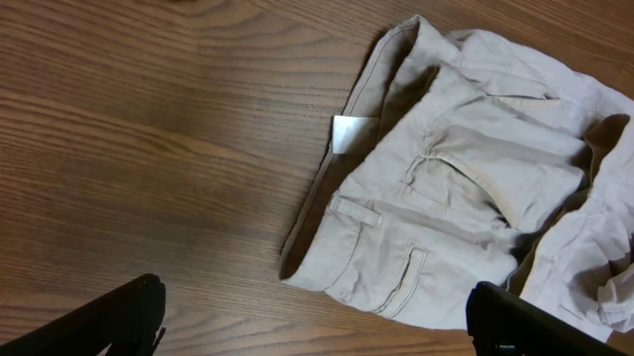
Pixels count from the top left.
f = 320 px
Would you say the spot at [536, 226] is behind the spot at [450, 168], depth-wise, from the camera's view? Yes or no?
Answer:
Yes.
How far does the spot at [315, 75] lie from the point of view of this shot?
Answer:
Roughly 298 mm.
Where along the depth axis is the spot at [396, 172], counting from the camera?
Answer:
Roughly 266 mm.
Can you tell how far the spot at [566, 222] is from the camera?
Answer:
Roughly 319 mm.
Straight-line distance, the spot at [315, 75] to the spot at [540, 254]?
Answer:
Roughly 286 mm.
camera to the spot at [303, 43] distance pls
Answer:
Roughly 291 mm.
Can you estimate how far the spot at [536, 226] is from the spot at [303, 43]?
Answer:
Roughly 293 mm.
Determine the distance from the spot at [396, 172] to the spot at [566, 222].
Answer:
Roughly 198 mm.
